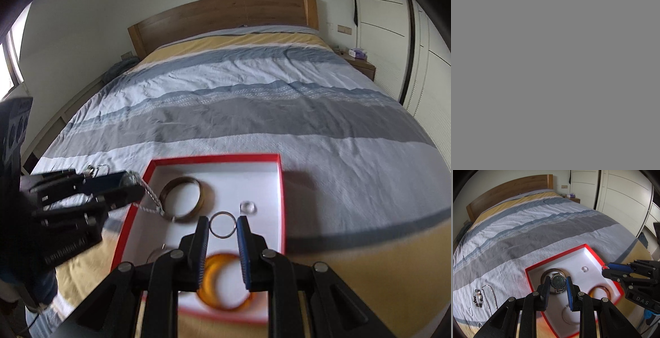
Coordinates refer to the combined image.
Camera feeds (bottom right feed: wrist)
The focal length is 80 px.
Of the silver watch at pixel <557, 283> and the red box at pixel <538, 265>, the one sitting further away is the red box.
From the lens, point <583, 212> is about 52.8 centimeters away.
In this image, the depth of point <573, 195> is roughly 135.9 centimeters.
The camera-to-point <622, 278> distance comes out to 9.1 centimeters.
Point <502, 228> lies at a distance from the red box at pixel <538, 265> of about 41.4 centimeters.
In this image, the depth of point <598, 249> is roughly 28.2 centimeters.
